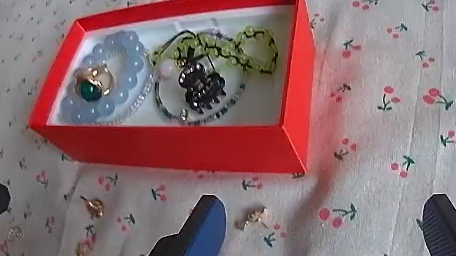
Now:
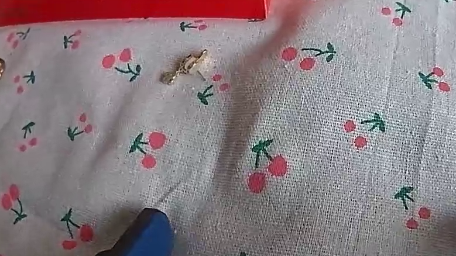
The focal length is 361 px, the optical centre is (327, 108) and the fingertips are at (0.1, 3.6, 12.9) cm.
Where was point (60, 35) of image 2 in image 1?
[147, 186]
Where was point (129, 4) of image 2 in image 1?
[199, 168]
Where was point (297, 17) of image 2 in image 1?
[328, 180]
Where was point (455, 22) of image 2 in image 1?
[451, 165]
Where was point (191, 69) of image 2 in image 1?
[257, 221]
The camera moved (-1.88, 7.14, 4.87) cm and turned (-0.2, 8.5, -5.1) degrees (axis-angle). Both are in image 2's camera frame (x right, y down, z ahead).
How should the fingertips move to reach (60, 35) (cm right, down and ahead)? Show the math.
In image 1: (147, 186)
Lens distortion: too large to triangulate
Depth ≈ 13.5 cm
Right of the camera ≈ -12.7 cm
Down from the camera ≈ -3.5 cm
Offset = (right, down, depth) − fingertips = (-12.7, -3.5, 13.5) − (0.1, 3.6, 12.9) = (-12.8, -7.1, 0.6) cm
Between the fingers? no
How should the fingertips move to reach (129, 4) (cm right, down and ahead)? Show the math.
In image 1: (199, 168)
Lens distortion: too large to triangulate
Depth ≈ 13.6 cm
Right of the camera ≈ -8.6 cm
Down from the camera ≈ -4.5 cm
Offset = (right, down, depth) − fingertips = (-8.6, -4.5, 13.6) − (0.1, 3.6, 12.9) = (-8.7, -8.1, 0.7) cm
Between the fingers? no
